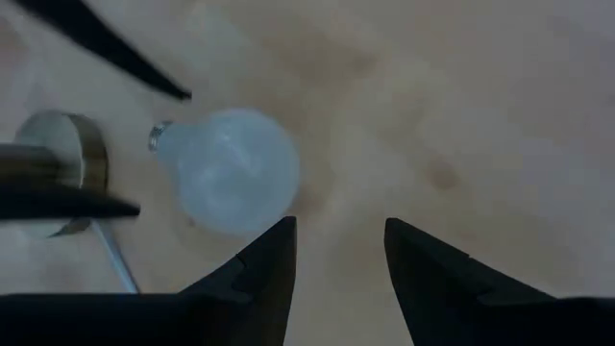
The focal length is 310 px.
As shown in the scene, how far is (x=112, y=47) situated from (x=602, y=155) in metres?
0.203

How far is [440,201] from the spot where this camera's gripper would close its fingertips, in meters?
0.065

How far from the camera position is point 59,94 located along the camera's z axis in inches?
10.24

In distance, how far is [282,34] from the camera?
18.3 cm

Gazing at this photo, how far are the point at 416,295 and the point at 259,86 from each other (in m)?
0.147

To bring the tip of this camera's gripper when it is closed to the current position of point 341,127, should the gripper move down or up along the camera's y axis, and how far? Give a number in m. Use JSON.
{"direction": "up", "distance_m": 0.044}

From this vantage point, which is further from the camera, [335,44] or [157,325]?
[335,44]

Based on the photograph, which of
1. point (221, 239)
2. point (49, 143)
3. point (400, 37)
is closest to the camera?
point (400, 37)

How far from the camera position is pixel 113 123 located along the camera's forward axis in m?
0.234

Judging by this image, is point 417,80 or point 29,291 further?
point 29,291

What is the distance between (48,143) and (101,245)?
3.53 inches

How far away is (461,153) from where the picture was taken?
0.476ft

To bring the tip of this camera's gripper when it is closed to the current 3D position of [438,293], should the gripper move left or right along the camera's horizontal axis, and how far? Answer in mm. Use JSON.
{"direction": "right", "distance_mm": 19}

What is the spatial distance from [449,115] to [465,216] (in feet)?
0.157

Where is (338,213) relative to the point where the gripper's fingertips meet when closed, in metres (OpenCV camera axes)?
(0.006, 0.002, 0.057)

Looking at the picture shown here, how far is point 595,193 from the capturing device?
0.126 meters

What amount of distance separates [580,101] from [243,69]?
0.556ft

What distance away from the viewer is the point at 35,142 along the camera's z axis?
0.796 feet

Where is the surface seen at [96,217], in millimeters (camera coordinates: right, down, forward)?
(-94, 19, 138)

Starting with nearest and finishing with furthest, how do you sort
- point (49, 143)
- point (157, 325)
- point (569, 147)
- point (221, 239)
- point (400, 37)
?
1. point (157, 325)
2. point (569, 147)
3. point (400, 37)
4. point (221, 239)
5. point (49, 143)

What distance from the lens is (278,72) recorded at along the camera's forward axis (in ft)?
0.601

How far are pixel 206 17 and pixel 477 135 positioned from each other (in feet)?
0.589

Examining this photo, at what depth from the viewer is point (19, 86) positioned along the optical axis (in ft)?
0.925

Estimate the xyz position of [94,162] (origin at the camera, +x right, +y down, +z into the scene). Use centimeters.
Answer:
(-15.9, -0.9, 23.0)

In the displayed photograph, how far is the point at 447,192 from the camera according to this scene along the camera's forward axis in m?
0.147

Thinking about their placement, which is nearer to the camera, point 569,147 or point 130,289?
point 569,147

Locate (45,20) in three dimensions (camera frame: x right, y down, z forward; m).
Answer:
(-0.094, -0.055, 0.111)
